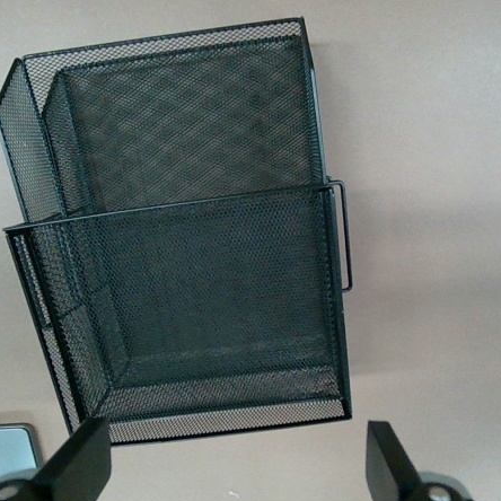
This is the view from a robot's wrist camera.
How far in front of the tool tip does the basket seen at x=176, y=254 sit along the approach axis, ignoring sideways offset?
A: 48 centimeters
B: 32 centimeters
B

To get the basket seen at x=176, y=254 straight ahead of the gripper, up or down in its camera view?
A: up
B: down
A

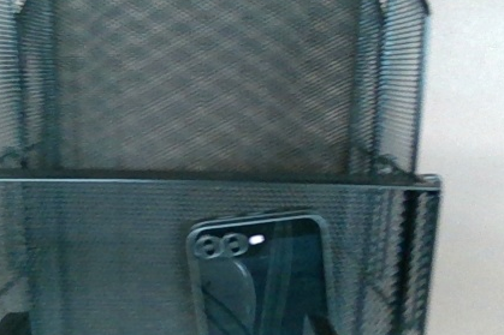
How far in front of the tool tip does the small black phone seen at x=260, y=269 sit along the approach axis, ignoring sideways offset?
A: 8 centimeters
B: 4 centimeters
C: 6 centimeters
A

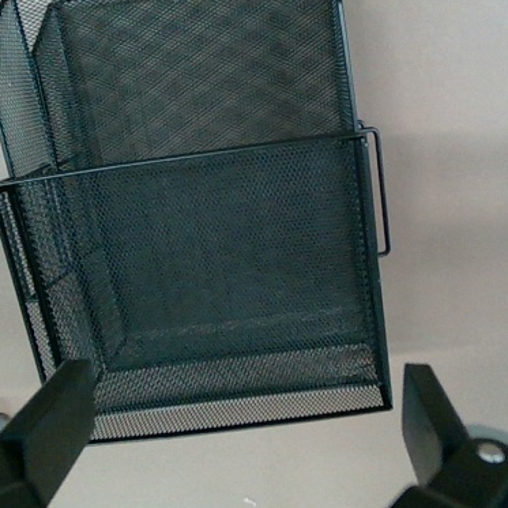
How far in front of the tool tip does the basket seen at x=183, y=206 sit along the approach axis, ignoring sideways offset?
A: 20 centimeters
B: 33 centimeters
B

